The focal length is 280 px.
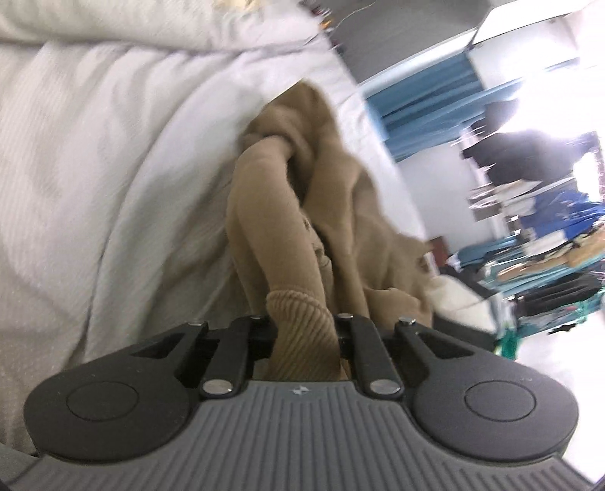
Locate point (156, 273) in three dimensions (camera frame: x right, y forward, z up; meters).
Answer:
(-0.138, 0.232, -0.035)

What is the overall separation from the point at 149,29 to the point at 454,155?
2.551 metres

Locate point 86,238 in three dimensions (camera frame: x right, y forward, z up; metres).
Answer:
(-0.189, 0.188, -0.003)

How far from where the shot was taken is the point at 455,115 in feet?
6.403

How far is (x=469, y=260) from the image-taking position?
7.984 ft

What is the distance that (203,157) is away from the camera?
1.046 ft

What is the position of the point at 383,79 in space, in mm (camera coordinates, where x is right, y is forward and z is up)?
(497, 1605, 1023)

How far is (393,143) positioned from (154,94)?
1649mm

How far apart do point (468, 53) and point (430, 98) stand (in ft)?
1.858

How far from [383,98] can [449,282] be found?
1.960m

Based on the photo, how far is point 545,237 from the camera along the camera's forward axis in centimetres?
123.5

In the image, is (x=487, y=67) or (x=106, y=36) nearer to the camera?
(x=106, y=36)

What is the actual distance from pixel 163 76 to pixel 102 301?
0.955 feet

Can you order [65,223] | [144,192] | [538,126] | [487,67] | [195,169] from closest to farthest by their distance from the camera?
[65,223] < [144,192] < [195,169] < [538,126] < [487,67]

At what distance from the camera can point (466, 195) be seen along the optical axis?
234.7cm

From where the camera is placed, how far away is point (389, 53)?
1313mm

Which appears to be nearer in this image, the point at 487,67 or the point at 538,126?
the point at 538,126

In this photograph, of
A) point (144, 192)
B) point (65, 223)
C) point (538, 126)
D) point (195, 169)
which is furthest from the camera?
point (538, 126)

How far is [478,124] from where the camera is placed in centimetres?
180.0

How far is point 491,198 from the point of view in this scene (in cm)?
183.7

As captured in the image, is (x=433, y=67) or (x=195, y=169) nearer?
(x=195, y=169)

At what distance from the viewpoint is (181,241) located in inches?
10.22

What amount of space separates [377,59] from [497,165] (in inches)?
37.08
